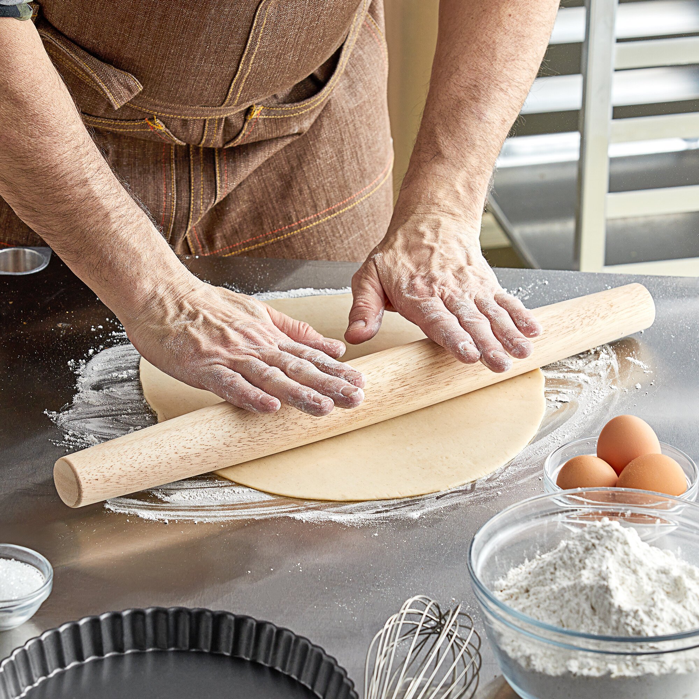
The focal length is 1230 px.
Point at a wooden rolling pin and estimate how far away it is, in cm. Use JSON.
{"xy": [380, 401], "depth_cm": 107.5}
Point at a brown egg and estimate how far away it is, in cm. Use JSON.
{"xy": [654, 474], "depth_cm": 90.1}
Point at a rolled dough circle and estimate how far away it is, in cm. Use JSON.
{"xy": [386, 442], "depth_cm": 107.6}
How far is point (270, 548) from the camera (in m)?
0.953
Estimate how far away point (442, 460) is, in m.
1.046
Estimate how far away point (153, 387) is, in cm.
116.0
